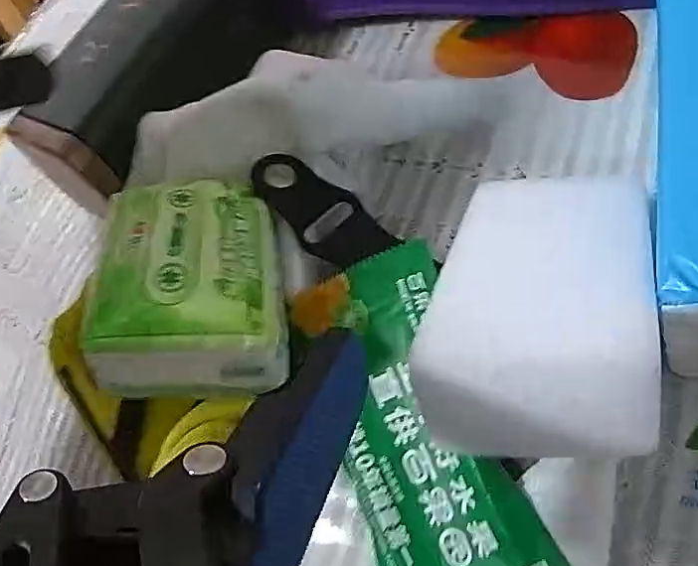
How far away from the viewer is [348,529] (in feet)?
0.566

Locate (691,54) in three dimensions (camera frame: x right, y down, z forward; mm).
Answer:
(83, -56, 127)

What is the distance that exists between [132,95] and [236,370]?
12.8 centimetres

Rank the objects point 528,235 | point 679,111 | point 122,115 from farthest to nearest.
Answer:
1. point 122,115
2. point 528,235
3. point 679,111

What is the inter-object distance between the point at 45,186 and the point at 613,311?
317mm

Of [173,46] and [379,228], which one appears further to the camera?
[173,46]

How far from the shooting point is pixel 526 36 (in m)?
0.225

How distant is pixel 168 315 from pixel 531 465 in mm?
99

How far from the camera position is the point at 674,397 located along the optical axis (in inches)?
5.80

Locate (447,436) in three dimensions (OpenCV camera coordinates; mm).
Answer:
(20, 34, 130)

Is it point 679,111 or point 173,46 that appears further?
point 173,46

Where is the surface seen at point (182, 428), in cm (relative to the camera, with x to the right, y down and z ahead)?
(-4.9, 4.2, 16.8)

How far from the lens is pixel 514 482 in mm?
145

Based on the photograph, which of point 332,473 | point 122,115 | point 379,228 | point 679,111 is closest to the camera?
point 332,473

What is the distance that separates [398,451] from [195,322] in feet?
0.203

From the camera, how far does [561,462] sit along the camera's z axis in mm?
142

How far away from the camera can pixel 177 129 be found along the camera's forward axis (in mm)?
202

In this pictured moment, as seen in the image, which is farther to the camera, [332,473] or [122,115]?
[122,115]

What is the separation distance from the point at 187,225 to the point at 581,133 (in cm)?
13.5

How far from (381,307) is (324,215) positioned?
0.042 meters

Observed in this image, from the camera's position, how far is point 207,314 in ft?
0.505

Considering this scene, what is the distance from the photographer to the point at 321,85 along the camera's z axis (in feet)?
0.623

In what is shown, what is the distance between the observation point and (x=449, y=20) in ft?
0.807
